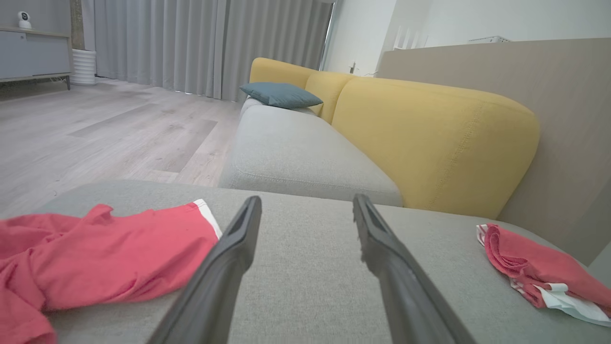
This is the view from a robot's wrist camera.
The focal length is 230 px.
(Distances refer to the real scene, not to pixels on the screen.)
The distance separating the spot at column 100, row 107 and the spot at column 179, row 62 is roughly 166 cm.
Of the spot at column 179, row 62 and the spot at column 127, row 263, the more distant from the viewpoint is the spot at column 179, row 62.
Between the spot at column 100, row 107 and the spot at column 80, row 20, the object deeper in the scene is the spot at column 80, row 20.
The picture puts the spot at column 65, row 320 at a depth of 18 cm.
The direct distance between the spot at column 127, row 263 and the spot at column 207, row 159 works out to 130 cm.
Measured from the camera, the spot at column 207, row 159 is 142 cm away.
